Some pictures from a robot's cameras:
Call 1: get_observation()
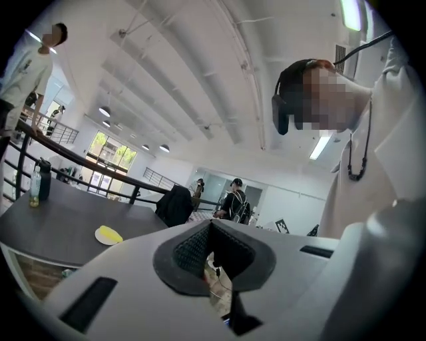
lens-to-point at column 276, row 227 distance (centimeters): 24
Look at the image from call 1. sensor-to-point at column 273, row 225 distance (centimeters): 24
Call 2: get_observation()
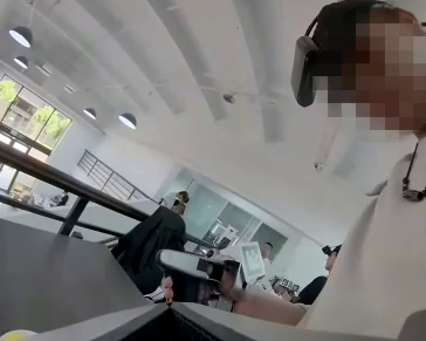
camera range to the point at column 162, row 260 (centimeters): 22
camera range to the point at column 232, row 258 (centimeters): 28
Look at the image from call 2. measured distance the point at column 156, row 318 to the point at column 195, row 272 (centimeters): 17
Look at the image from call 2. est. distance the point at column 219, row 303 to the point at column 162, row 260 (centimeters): 11
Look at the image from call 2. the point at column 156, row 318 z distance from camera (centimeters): 7
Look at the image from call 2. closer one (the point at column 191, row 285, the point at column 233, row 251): point at column 191, row 285
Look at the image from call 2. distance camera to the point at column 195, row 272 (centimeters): 22
